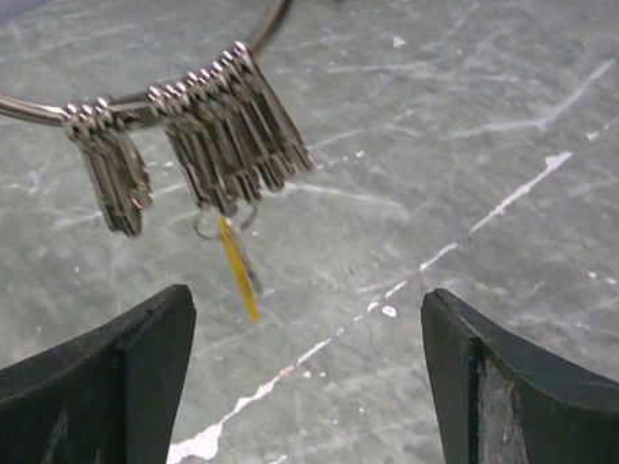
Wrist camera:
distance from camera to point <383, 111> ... 0.410 meters.
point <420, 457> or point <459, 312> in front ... Point <459, 312>.
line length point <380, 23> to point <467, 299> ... 0.285 meters.
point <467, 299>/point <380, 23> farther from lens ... Point <380, 23>.
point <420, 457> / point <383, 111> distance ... 0.253 meters.
